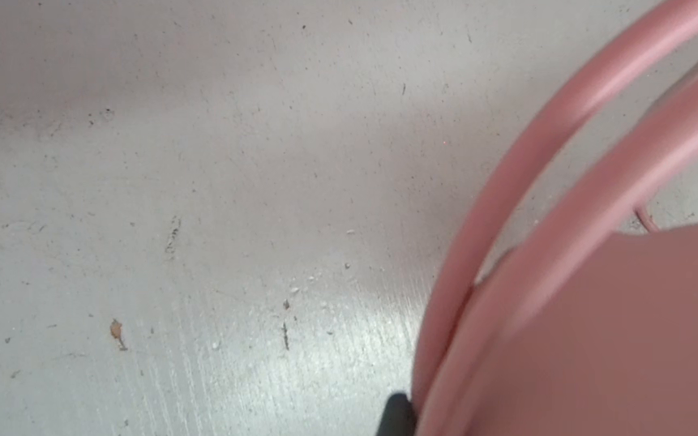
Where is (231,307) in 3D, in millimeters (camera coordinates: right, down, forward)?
(-41, 28, 214)

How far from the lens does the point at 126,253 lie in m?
0.203

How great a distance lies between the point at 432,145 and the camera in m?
0.216

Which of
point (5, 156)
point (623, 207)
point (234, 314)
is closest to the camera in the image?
point (623, 207)

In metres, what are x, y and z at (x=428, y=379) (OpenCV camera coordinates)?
(0.012, 0.022, 0.084)

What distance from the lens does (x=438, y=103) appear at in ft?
0.698

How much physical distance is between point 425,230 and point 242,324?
3.00 inches

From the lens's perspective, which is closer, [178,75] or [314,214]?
[178,75]

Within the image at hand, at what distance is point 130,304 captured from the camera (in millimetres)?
207

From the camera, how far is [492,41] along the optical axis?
21.1 cm

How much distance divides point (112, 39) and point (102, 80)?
0.52 inches

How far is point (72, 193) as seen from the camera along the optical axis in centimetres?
19.5

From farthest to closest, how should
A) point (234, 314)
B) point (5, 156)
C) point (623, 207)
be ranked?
point (234, 314)
point (5, 156)
point (623, 207)

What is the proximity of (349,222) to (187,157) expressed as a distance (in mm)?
63

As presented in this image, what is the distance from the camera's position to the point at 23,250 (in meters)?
0.196

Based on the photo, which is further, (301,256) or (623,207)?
(301,256)

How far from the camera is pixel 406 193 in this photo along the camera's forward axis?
218 mm

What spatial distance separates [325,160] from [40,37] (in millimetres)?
99

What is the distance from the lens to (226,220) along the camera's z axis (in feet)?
0.678

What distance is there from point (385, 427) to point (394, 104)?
0.140 meters

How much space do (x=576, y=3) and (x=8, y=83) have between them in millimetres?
212

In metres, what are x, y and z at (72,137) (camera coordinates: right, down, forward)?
(-0.089, -0.026, 0.191)
